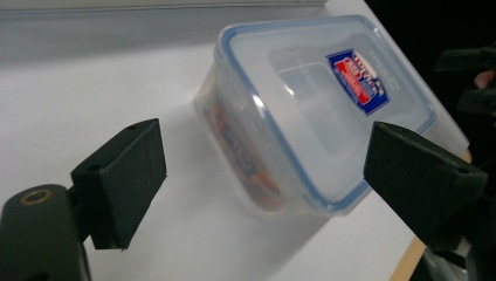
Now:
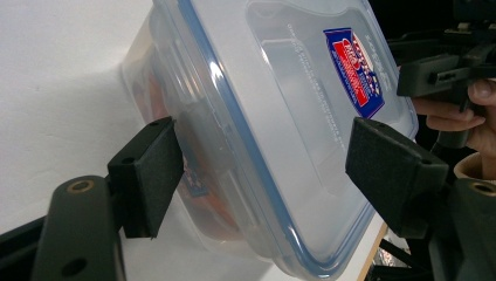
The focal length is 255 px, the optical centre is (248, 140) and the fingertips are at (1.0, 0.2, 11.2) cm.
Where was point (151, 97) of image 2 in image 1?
[216, 116]
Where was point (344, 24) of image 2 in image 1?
[346, 47]
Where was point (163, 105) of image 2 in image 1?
[223, 120]
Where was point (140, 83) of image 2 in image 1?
[208, 108]
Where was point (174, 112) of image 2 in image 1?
[231, 122]
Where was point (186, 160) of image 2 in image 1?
[241, 152]
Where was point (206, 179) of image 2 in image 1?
[254, 161]
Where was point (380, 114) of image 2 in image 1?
[385, 109]
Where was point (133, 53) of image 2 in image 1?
[202, 90]
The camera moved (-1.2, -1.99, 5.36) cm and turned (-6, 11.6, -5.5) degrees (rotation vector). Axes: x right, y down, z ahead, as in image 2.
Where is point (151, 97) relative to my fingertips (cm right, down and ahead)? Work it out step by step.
Same point in image 1: (216, 116)
Lens distortion: small
Corrected for the turn = (216, 116) rotated by (6, -11.6, 5.5) degrees = (164, 81)
Disparity in y = 81 - 97 = -16 px
Pixels from centre = 81 - 140 = -59 px
Depth = (focal length * move down - pixels from centre * move ahead) / disparity = (255 * (-1.99) - (-59) * 5.36) / (-16) = (-507.45 - (-316.24)) / (-16) = -191.21 / (-16) = 12.0 cm
Right of the camera = (x - centre x) * depth / focal length = (151 - 248) * 12.0 / 255 = -4.6 cm
Down from the camera = (y - centre y) * depth / focal length = (97 - 140) * 12.0 / 255 = -2.0 cm
From the fingertips = (right, down, depth) - fingertips = (-4.6, -2.0, 12.0) - (1.0, 0.2, 11.2) = (-5.6, -2.2, 0.8) cm
If I closed now, would that point be between the fingertips? no
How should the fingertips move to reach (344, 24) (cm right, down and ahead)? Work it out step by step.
Same point in image 1: (346, 47)
Lens distortion: small
Corrected for the turn = (346, 47) rotated by (6, -11.6, 5.5) degrees = (303, 29)
Disparity in x = 303 - 344 = -41 px
Pixels from centre = 303 - 248 = 55 px
Depth = (focal length * move right - pixels from centre * move ahead) / disparity = (255 * (-1.2) - 55 * 5.36) / (-41) = (-306 - 294.8) / (-41) = -600.8 / (-41) = 14.7 cm
Right of the camera = (x - centre x) * depth / focal length = (344 - 248) * 14.7 / 255 = 5.5 cm
Down from the camera = (y - centre y) * depth / focal length = (24 - 140) * 14.7 / 255 = -6.7 cm
From the fingertips = (right, down, depth) - fingertips = (5.5, -6.7, 14.7) - (1.0, 0.2, 11.2) = (4.5, -6.9, 3.5) cm
If I closed now, would that point be between the fingertips? no
